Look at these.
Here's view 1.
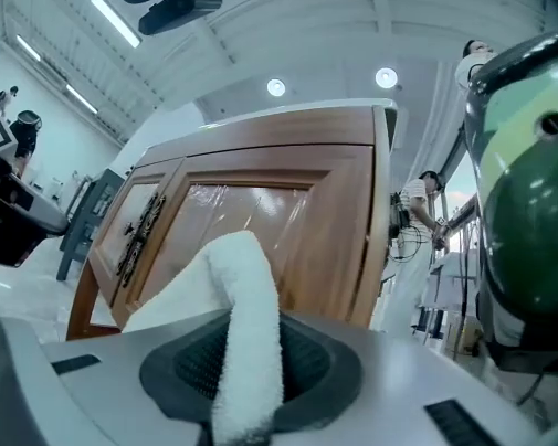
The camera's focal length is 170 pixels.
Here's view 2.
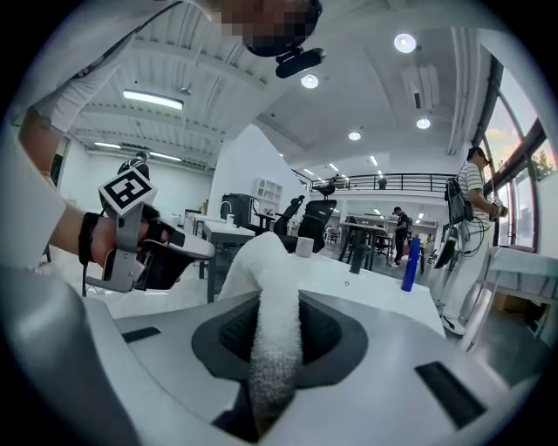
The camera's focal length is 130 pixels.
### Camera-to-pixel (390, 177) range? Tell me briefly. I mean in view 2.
About 473.2 centimetres from the camera.

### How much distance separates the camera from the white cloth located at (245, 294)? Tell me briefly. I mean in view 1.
Somewhere near 9.7 centimetres.

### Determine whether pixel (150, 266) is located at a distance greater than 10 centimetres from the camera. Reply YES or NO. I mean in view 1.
YES

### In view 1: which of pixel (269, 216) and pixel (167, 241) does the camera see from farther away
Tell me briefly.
Pixel (167, 241) is more distant.

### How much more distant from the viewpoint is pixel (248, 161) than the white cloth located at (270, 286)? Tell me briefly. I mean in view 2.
That's about 338.0 centimetres.

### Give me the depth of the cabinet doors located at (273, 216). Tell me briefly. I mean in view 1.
Estimated at 15.0 centimetres.

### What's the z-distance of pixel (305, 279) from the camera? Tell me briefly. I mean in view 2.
I'd estimate 42.8 centimetres.

